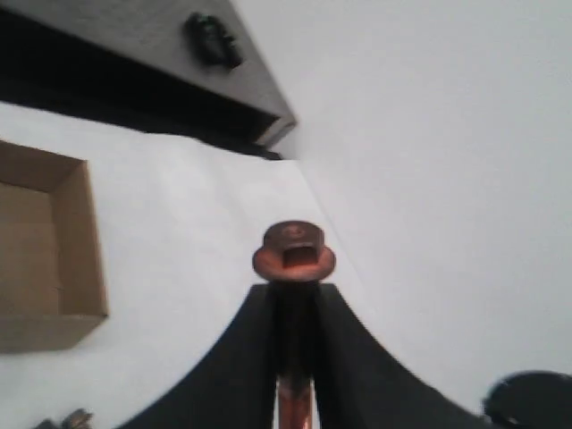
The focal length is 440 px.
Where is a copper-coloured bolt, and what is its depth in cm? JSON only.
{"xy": [295, 255], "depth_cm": 9.8}
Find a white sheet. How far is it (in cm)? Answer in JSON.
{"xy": [185, 207], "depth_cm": 52.4}
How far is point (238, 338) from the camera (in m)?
0.087
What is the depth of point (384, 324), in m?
0.747
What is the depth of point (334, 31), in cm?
82.4
